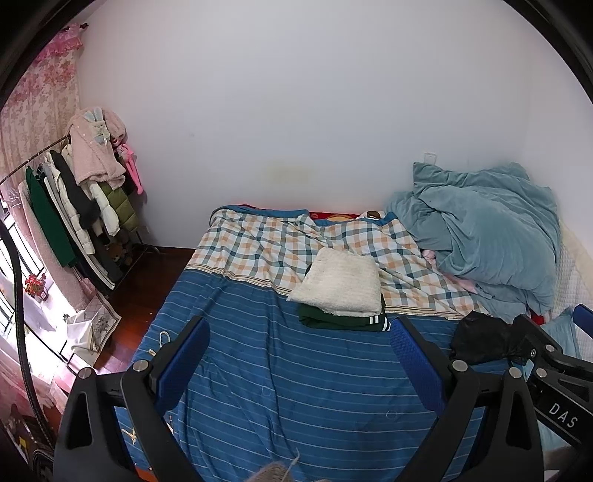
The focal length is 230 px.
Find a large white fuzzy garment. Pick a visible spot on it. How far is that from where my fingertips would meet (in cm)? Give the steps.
Where the fingertips would meet: at (298, 310), depth: about 13.1 cm
Large white fuzzy garment: at (343, 283), depth: about 76.1 cm
Forward = object depth - fingertip depth = 76.1 - 13.1 = 63.0 cm
Right of the fingertips: about 15.0 cm
Down from the fingertips: about 7.7 cm
Total distance = sqrt(forward^2 + right^2 + down^2) = sqrt(63.0^2 + 15.0^2 + 7.7^2) = 65.2 cm
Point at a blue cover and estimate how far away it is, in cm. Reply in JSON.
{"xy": [491, 226], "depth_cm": 64.6}
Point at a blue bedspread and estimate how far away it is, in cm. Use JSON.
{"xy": [274, 387], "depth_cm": 59.9}
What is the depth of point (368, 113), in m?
0.936
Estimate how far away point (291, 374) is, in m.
0.634
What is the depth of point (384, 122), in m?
0.951
